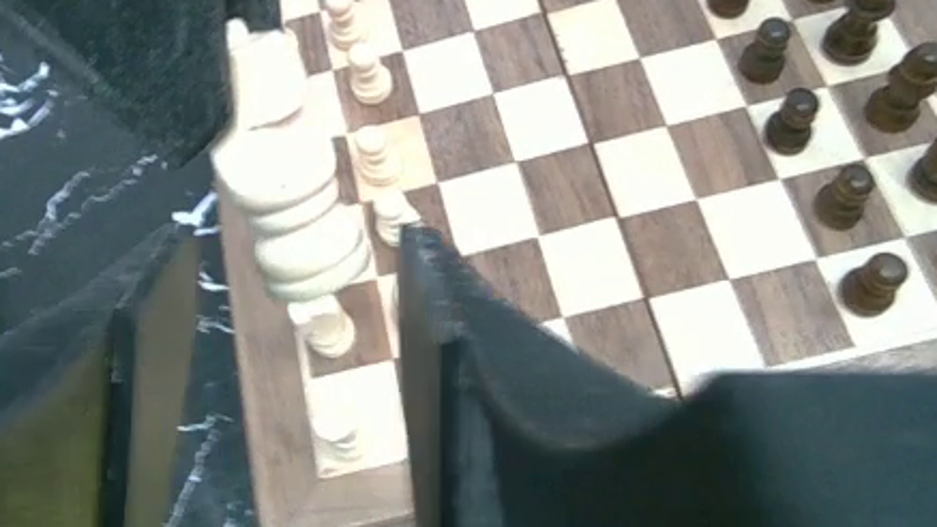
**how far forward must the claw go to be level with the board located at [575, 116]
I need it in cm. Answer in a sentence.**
Along where the gripper points, the separation between its tips and the board is 14.7 centimetres.

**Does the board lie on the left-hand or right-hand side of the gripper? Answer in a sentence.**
To line up with the board, the gripper must shift right.

